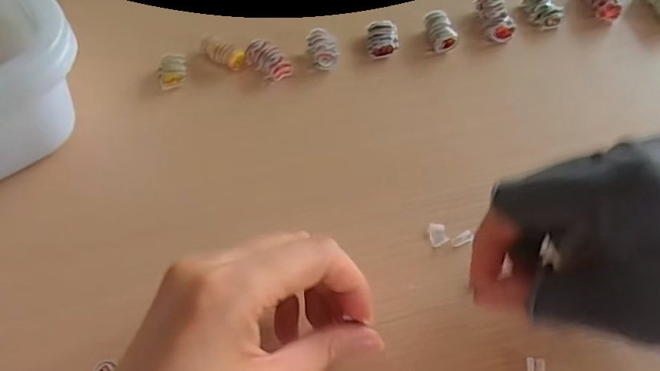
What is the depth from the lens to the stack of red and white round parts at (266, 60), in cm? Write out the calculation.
Opposite edges: (249, 44), (289, 76)
True span parallel to the image plane ≈ 3.4 cm
Span in pixels = √((289 − 249)² + (76 − 44)²) = 51 px
Focal length ≈ 490 px
Depth = focal length × true span / span in pixels = 490 × 3.4 / 51 = 32.7 cm
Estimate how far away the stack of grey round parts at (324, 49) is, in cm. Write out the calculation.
Opposite edges: (322, 28), (322, 70)
True span parallel to the image plane ≈ 2.8 cm
Span in pixels = 70 − 28 = 42 px
Depth = focal length × true span / span in pixels = 490 × 2.8 / 42 = 32.7 cm
